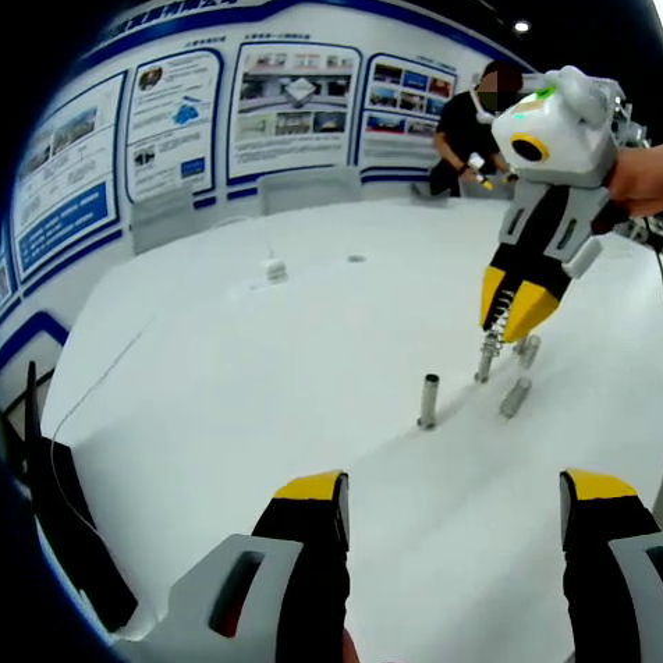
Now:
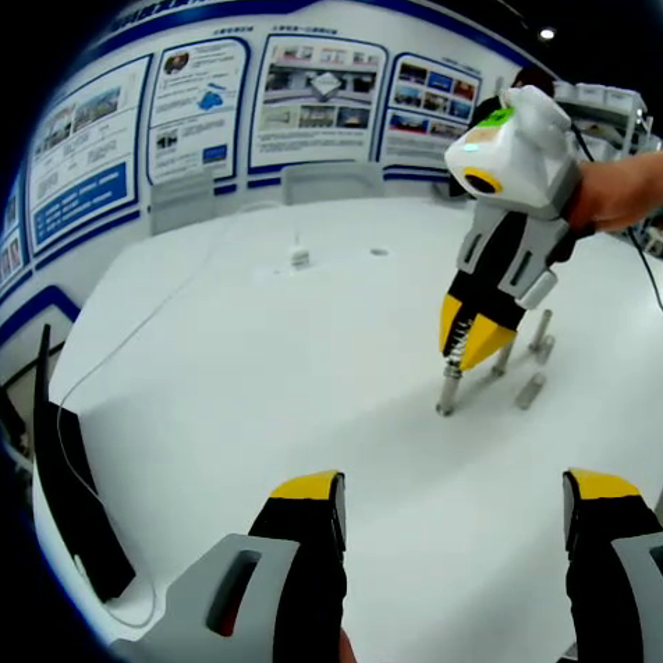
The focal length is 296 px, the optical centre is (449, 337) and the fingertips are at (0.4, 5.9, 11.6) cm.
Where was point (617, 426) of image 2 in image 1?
[610, 426]
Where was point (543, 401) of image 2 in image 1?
[531, 404]
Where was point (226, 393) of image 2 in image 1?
[210, 416]
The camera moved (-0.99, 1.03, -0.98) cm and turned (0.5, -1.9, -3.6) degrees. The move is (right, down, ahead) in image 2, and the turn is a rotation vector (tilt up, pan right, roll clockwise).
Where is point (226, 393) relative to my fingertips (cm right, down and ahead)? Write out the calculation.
Same point in image 1: (210, 416)
Lens distortion: too large to triangulate
Depth ~ 22.6 cm
Right of the camera ~ -21.9 cm
Down from the camera ~ 5.5 cm
Offset = (right, down, depth) - fingertips = (-21.9, 5.5, 22.6) - (0.4, 5.9, 11.6) = (-22.3, -0.4, 11.0) cm
Between the fingers? no
